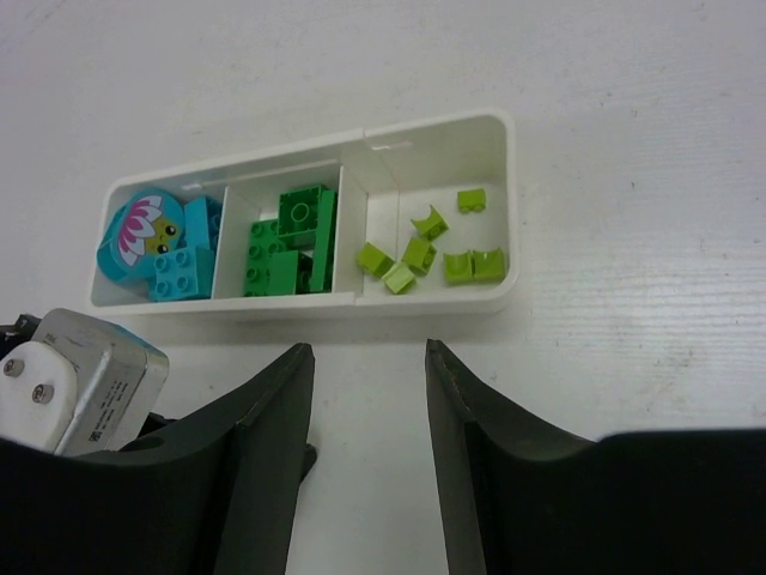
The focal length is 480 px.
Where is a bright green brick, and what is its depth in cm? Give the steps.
Location: (419, 256)
Edges: (407, 248), (432, 261)
Apparent span = √((432 − 407)² + (261 − 248)²) = 28 px
Real span ≈ 1.7 cm
Depth = focal length × real span ÷ apparent span = 480 × 1.7 ÷ 28 = 29.1 cm
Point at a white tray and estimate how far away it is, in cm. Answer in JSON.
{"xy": [387, 173], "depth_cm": 28.8}
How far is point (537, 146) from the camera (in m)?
0.28
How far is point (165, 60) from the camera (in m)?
0.44
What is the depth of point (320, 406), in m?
0.30
